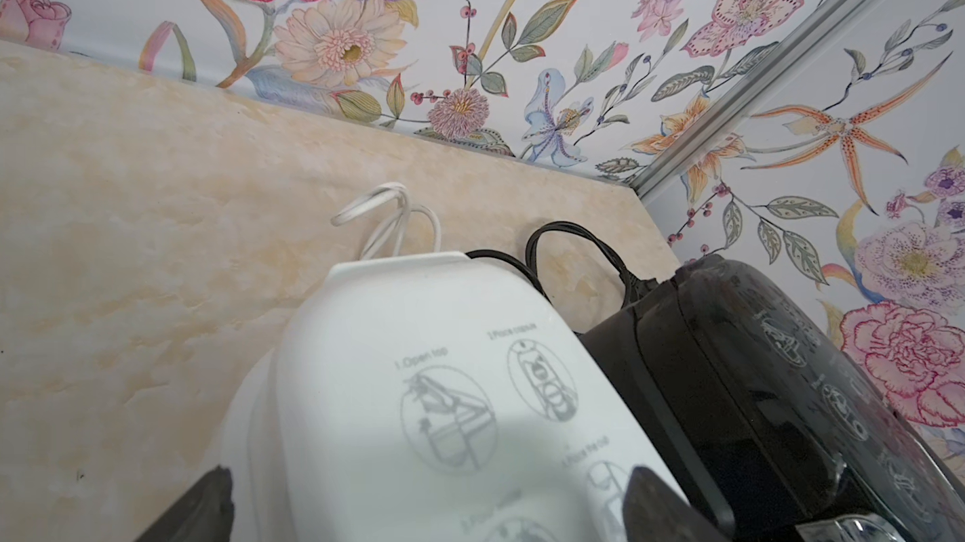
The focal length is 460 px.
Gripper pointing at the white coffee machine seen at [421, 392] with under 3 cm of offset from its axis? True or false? true
